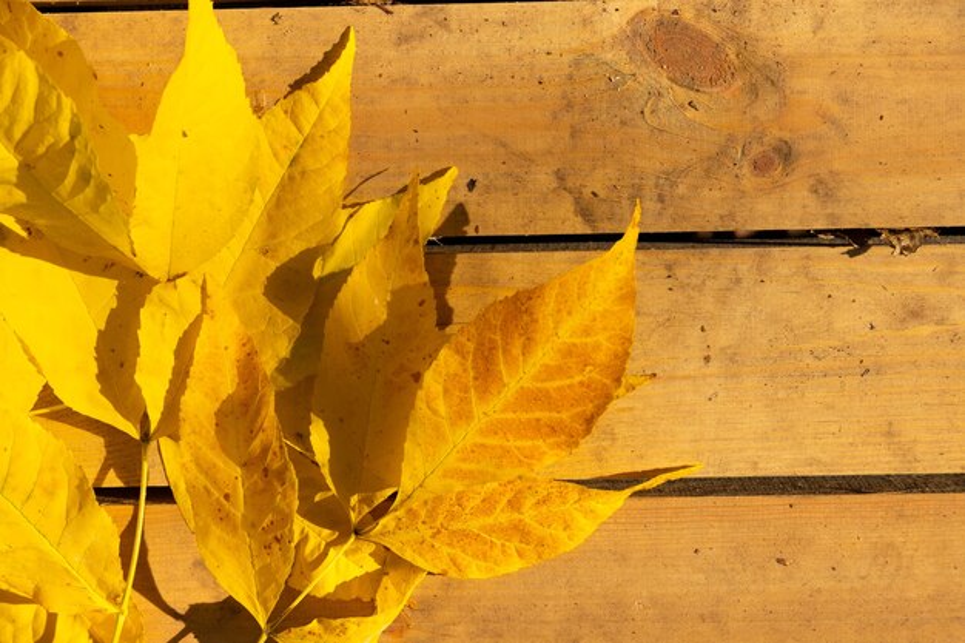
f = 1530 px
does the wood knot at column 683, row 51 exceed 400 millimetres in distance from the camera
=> yes
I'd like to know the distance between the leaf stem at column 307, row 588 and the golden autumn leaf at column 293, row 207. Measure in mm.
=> 120 millimetres
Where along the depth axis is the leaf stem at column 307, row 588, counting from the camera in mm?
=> 480 millimetres
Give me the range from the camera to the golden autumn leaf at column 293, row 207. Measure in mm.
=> 477 millimetres
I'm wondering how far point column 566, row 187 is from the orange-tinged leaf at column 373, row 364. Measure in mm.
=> 126 millimetres
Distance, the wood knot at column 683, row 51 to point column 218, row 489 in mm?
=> 237 millimetres
